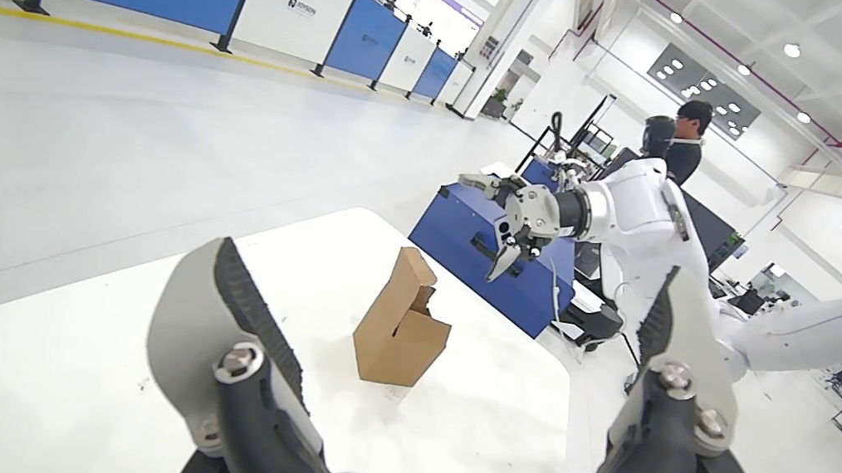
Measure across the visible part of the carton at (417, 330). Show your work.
True size ≈ 11.0 cm
Opposite edges: (371, 304), (445, 346)
Apparent size = √((445 − 371)² + (346 − 304)²) = 85 px
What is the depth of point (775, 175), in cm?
629.5
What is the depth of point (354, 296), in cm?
63.7
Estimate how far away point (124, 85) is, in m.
2.026
